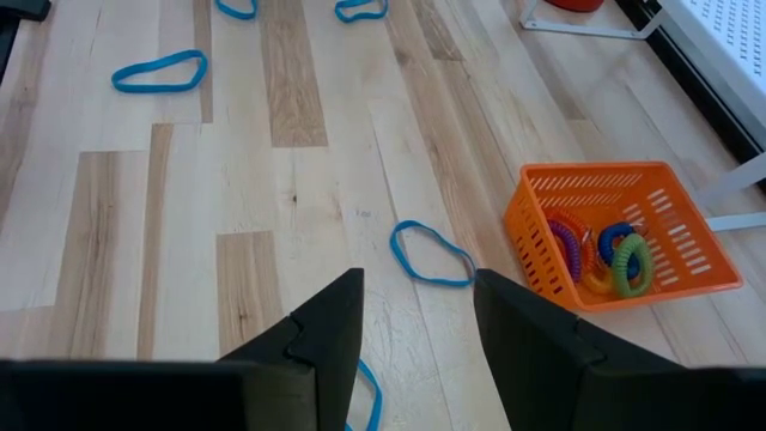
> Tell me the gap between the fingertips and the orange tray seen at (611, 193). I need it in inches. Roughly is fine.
12 inches.
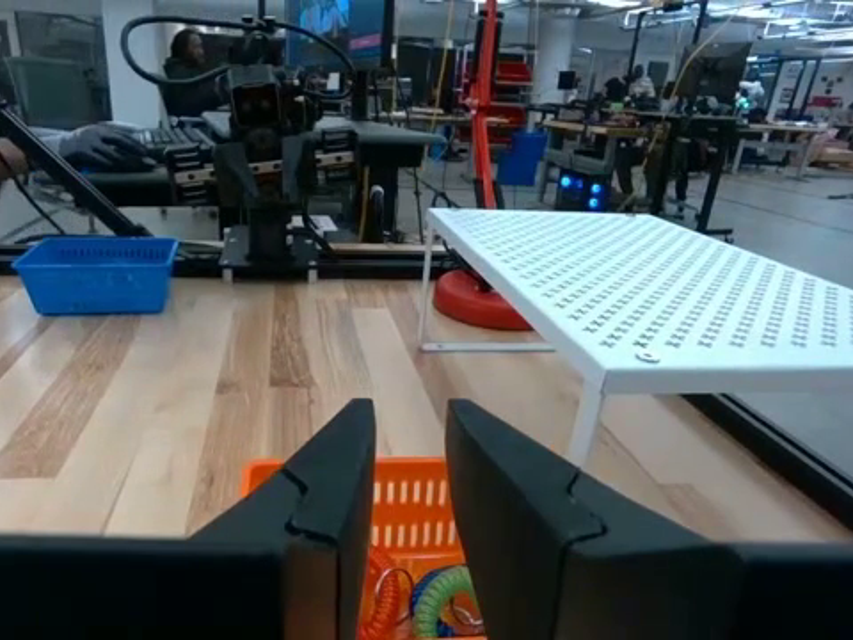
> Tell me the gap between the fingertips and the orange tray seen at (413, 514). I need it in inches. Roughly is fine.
9 inches.
